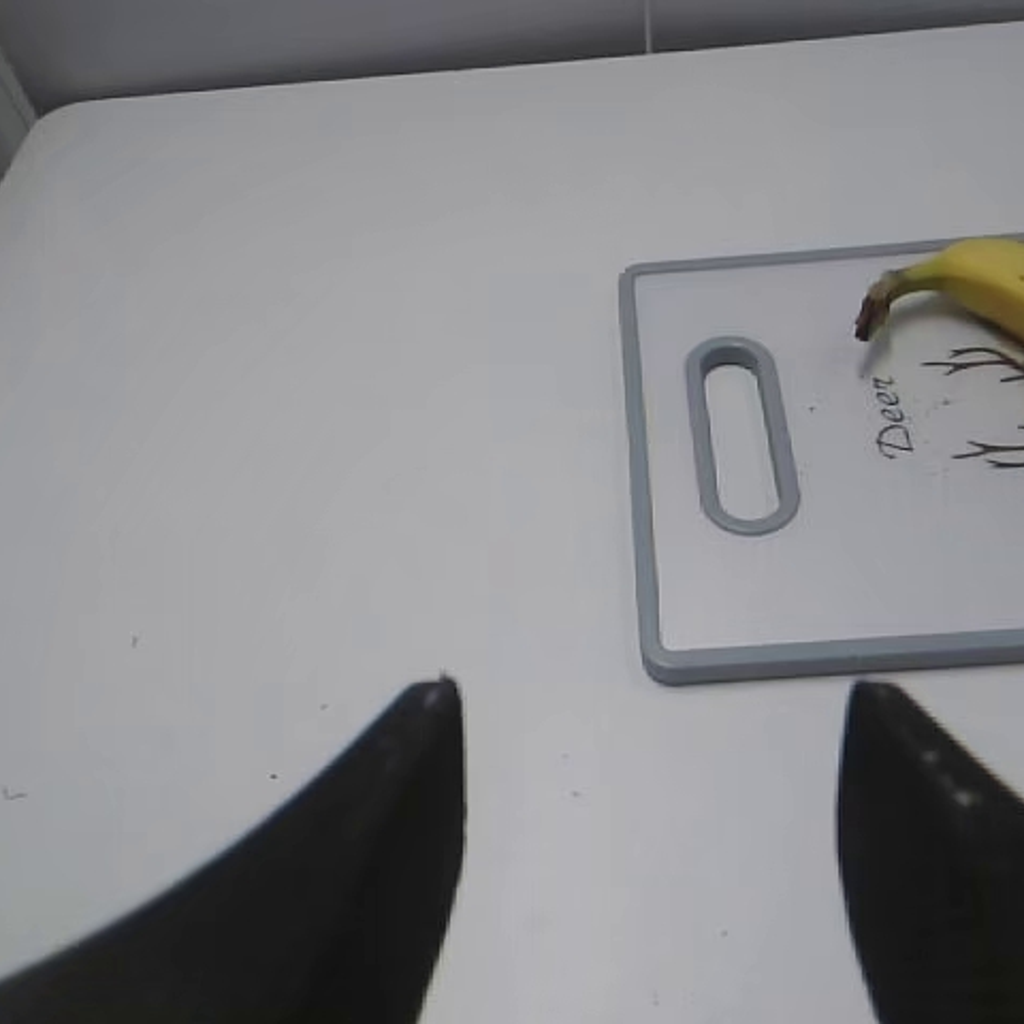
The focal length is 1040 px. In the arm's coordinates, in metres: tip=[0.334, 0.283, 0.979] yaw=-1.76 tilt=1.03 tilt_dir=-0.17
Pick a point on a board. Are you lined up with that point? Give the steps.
Board: pixel (967, 643)
Spot straight below the gripper: below the image
Gap right in the image ~ 0.110 m
Gap up in the image ~ 0.135 m
Image right, in the arm's axes = (cos(yaw), sin(yaw)) = (cos(-1.76), sin(-1.76)) = (-0.188, -0.982)
Image up, in the arm's axes = (-sin(yaw), cos(yaw)) = (0.982, -0.188)
Move = gap right * image right + gap up * image up = 0.110 * (-0.188, -0.982) + 0.135 * (0.982, -0.188) = (0.112, -0.133) m
New position = tip + move = (0.334, 0.283) + (0.112, -0.133) = (0.446, 0.150) m
Distance to move = sqrt(0.112**2 + (-0.133)**2) = 0.174 m
Lined up (within 0.02 m)? 0.174 >= 0.02, so no
